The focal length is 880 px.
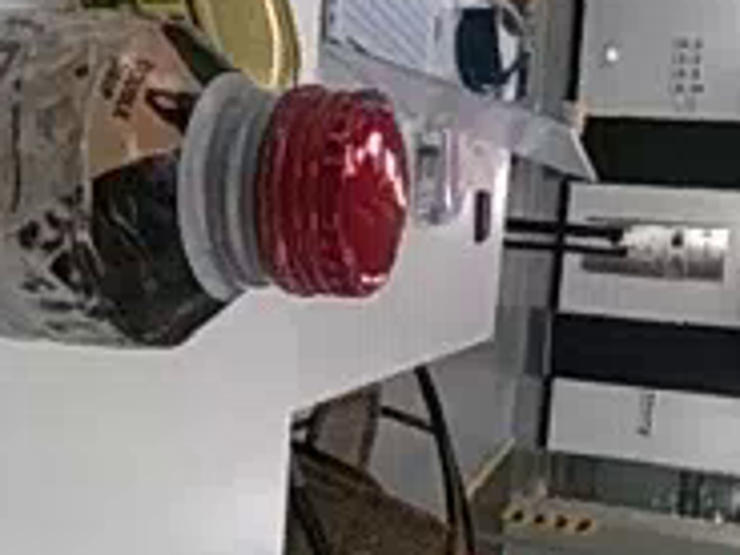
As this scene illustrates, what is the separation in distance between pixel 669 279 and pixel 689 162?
106.6 cm

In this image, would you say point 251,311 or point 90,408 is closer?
point 90,408

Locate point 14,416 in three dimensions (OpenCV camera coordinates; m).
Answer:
(-0.108, 0.042, 0.267)

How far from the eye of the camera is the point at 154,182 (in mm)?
146

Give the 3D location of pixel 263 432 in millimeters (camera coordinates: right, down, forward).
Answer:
(-55, 80, 454)

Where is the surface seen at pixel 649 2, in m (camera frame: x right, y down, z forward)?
(2.509, -2.474, 7.791)

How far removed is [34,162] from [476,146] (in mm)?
1294

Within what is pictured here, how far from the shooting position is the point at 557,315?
26.947 ft

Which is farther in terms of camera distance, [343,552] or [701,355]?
[701,355]

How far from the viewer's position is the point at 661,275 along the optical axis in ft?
26.026

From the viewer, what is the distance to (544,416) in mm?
8265

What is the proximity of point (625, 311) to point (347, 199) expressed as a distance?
27.037 feet

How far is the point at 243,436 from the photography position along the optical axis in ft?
1.408

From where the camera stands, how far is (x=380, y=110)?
0.512 feet

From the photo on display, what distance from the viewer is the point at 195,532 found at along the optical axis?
390 millimetres

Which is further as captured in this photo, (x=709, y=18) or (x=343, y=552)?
(x=709, y=18)

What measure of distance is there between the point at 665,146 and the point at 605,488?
320.9cm

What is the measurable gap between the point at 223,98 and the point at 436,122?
2.967 feet

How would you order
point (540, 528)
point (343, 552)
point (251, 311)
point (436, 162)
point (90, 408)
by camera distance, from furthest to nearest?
point (540, 528), point (343, 552), point (436, 162), point (251, 311), point (90, 408)

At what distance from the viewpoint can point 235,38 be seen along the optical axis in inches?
11.04

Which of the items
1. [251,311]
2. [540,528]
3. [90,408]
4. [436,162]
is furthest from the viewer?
[540,528]

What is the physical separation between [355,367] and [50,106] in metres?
0.815

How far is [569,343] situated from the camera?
8.198 metres
